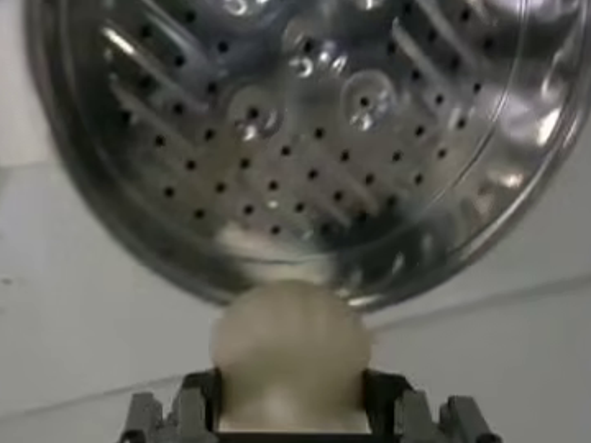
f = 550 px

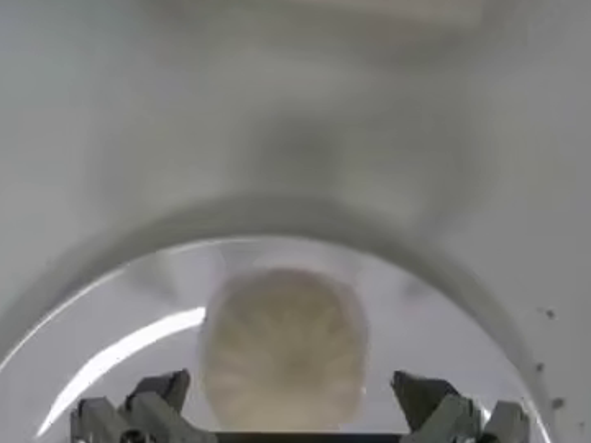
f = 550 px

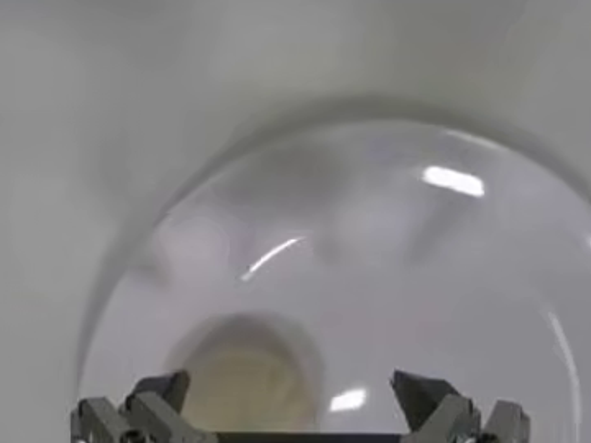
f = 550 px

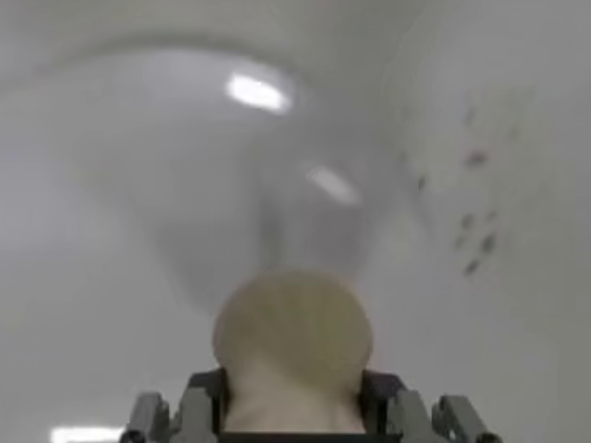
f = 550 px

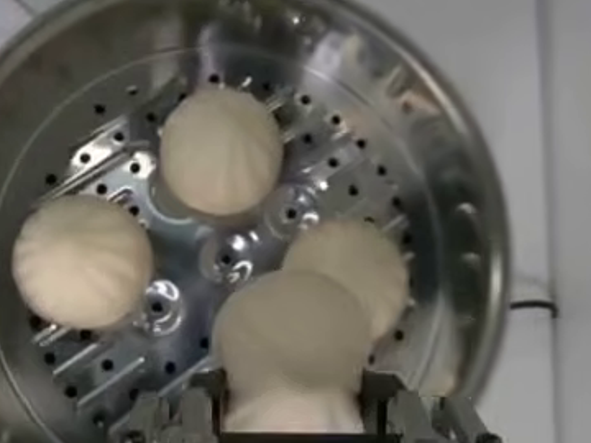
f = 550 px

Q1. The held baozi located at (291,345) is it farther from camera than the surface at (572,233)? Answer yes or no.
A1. no

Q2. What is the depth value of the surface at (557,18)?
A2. By my estimate, the surface at (557,18) is 589 millimeters from the camera.

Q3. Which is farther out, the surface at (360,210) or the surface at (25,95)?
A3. Between the surface at (360,210) and the surface at (25,95), the one lying at greater depth is the surface at (360,210).

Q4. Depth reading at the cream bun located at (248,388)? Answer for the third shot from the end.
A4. From where the picture was taken, the cream bun located at (248,388) is about 249 millimeters away.

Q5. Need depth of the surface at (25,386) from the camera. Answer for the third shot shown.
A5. The depth of the surface at (25,386) is 281 millimeters.

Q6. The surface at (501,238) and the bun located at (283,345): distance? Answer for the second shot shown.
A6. Taking depth into account, the surface at (501,238) and the bun located at (283,345) are 140 millimeters apart.

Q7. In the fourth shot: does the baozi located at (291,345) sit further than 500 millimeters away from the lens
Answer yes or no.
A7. no

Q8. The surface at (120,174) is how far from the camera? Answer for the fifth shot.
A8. Seen from the camera, the surface at (120,174) lies at a depth of 336 millimeters.

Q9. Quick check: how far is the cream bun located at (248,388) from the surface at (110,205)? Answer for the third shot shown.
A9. The cream bun located at (248,388) and the surface at (110,205) sit about 127 millimeters from each other.

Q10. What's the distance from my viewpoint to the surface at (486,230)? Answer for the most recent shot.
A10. The range from the camera to the surface at (486,230) is 299 millimeters.

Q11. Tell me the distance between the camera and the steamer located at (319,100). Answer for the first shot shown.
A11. The steamer located at (319,100) appears at a camera distance of 353 millimeters.

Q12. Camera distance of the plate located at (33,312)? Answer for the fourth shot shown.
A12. From where the picture was taken, the plate located at (33,312) is about 280 millimeters away.

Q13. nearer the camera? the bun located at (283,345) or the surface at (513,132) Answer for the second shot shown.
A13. From the camera's viewpoint, the closer of the bun located at (283,345) and the surface at (513,132) is the bun located at (283,345).

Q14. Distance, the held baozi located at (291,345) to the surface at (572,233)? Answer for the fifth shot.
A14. The real-world distance between the held baozi located at (291,345) and the surface at (572,233) is approximately 409 millimeters.

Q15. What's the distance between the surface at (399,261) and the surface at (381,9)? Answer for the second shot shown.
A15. The distance separating the surface at (399,261) and the surface at (381,9) is roughly 143 millimeters.

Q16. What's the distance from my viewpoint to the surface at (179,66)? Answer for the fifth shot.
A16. The surface at (179,66) appears at a camera distance of 356 millimeters.

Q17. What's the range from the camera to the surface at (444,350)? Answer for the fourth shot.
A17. The surface at (444,350) appears at a camera distance of 314 millimeters.

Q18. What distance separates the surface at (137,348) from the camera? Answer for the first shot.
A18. The distance from the camera to the surface at (137,348) is 563 millimeters.

